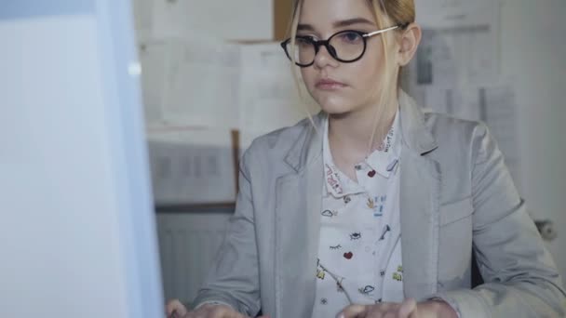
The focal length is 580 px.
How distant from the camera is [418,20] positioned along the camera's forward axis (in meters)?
1.88

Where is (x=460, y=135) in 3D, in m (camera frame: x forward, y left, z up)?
(1.13, -0.35, 0.05)

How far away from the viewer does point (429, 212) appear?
3.59ft

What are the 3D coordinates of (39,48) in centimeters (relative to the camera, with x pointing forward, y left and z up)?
(33, 14, 6)

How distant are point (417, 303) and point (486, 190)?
337mm

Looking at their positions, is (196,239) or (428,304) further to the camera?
(196,239)

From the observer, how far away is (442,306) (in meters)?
0.84

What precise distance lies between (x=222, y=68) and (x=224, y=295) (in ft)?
3.60

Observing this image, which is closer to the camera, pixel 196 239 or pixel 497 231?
pixel 497 231

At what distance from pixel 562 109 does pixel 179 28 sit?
1.29 metres

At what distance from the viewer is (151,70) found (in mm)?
2025

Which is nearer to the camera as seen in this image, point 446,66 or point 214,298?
point 214,298

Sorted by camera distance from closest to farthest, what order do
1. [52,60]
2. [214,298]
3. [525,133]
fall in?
[52,60], [214,298], [525,133]

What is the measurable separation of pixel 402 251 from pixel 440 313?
265 millimetres

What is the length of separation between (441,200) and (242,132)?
3.40 feet

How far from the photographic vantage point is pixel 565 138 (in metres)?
1.84

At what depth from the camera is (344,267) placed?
1135 millimetres

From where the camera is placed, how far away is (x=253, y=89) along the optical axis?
202cm

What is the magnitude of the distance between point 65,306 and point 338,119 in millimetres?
902

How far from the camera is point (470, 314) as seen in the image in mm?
849

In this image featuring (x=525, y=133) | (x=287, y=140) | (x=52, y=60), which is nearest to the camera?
(x=52, y=60)

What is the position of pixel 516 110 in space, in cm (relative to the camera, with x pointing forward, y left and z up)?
(186, -75, 16)

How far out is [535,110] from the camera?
6.07ft
